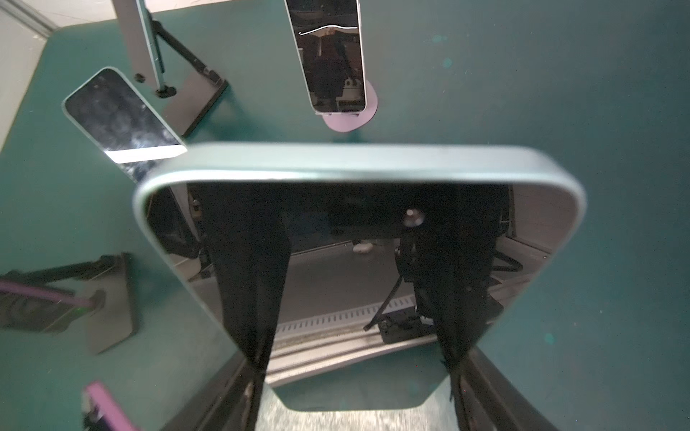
How much distance separates the camera from the surface at [555, 19]? Answer in a sentence. The surface at [555, 19] has a depth from the camera of 33 cm.
Less than 11 cm from the camera: is that where the surface at [570, 374] is? no
How far does the camera sit from the surface at [481, 369]? Answer in a sentence. The surface at [481, 369] lies at roughly 7 cm from the camera.
I want to know how far the surface at [111, 46] is from the surface at [180, 344]. Reply in plain English. Straight-line distance, the surface at [111, 46] to the surface at [180, 344]: 57 cm.
Tell me how far into the scene the surface at [180, 344] sits, measured from the camera. Answer in a sentence. In camera coordinates, the surface at [180, 344] has a depth of 31 cm.
Could you estimate how far the surface at [111, 46] is from the camera? Answer in a sentence. The photo places the surface at [111, 46] at a depth of 49 cm.
Can you tell how far the surface at [199, 344] is from the camera? Answer in a sentence. Seen from the camera, the surface at [199, 344] lies at a depth of 31 cm.
